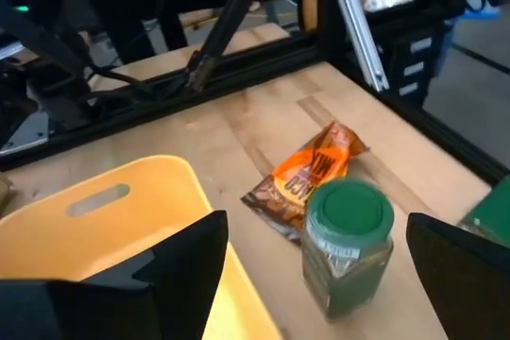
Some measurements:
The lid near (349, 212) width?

1.7 inches

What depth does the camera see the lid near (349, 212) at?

6.3 inches

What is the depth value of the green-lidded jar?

6.0 inches

